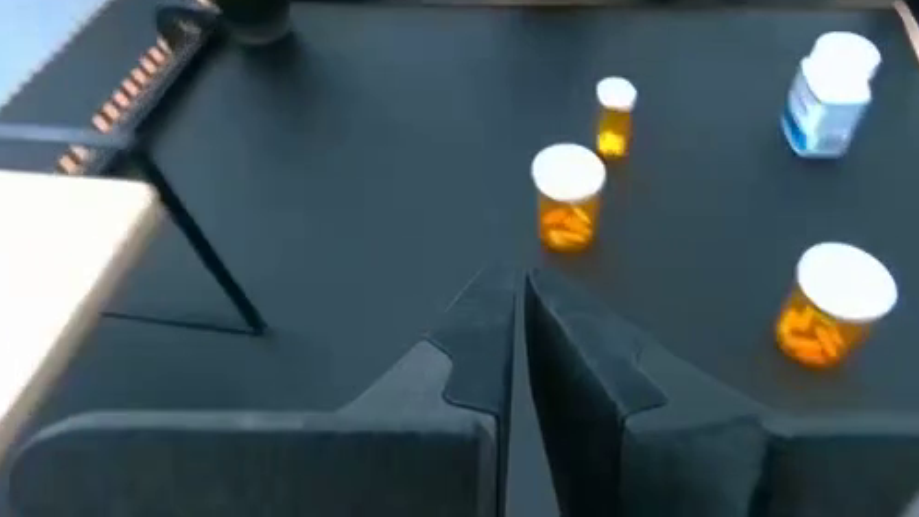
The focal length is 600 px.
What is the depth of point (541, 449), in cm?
34.2
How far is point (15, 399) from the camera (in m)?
0.236
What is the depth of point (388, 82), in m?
0.594
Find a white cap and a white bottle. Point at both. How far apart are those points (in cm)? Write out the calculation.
White cap: at (569, 167), depth ~ 40.0 cm
White bottle: at (827, 102), depth ~ 42.8 cm
Difference across the image ~ 19.9 cm
Depth difference = 42.8 - 40.0 = 2.8 cm
Total distance = sqrt(difference across the image**2 + depth difference**2) = sqrt(19.9**2 + 2.8**2) = 20.1 cm
